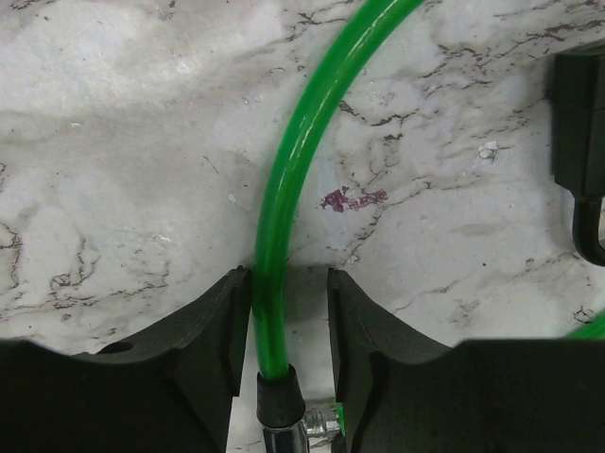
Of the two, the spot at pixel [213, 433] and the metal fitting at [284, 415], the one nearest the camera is the spot at pixel [213, 433].
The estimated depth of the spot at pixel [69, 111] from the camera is 12.4 cm.
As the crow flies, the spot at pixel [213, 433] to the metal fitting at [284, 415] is 7.2 cm.
